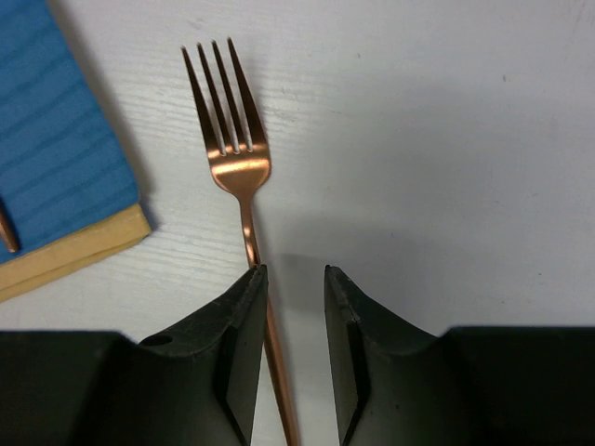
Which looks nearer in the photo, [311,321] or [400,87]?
[400,87]

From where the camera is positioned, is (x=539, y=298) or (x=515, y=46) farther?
(x=539, y=298)

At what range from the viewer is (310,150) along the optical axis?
0.515 feet

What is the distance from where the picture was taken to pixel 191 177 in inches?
6.38

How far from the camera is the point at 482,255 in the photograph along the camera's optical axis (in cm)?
16.2

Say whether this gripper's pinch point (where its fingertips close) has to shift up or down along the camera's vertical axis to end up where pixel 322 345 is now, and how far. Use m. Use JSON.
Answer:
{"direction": "down", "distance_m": 0.038}

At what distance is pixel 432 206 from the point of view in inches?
6.26

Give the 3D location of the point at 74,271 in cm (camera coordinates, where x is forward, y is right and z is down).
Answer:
(17.4, -10.5, 2.4)

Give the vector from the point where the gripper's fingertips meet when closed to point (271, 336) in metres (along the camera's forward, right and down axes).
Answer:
(0.022, -0.010, 0.033)

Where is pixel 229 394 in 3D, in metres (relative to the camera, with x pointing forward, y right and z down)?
(0.069, -0.012, 0.033)

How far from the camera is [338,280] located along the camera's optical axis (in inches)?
4.75

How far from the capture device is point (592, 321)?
166 millimetres

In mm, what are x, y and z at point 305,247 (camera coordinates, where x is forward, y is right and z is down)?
(166, 5, 12)

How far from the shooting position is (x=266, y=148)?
0.156m

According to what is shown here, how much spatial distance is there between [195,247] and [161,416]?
0.416 feet

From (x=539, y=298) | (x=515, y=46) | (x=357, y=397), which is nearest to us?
(x=357, y=397)

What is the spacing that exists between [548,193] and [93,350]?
0.584 feet

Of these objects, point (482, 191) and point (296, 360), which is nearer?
point (482, 191)

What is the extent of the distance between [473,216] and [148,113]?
5.83 inches

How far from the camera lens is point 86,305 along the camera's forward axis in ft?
0.584

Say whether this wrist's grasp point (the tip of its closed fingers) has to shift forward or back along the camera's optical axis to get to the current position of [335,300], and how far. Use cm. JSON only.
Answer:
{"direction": "back", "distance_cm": 4.7}

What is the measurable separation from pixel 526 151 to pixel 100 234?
0.188 meters

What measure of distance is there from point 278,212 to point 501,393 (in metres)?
0.136

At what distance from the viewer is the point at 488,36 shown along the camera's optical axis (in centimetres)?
14.4

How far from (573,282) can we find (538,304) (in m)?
0.017

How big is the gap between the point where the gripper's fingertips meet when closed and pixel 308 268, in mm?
20

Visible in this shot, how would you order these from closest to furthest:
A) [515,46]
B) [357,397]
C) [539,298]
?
[357,397] → [515,46] → [539,298]
